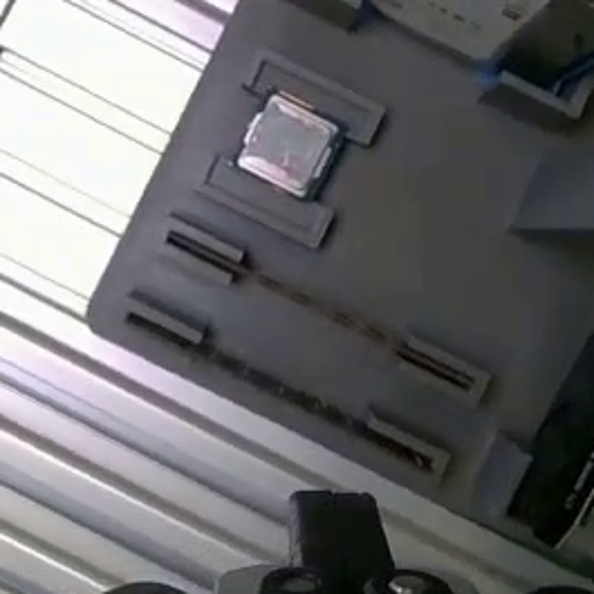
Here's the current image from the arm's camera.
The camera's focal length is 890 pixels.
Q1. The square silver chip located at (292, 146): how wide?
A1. around 3.6cm

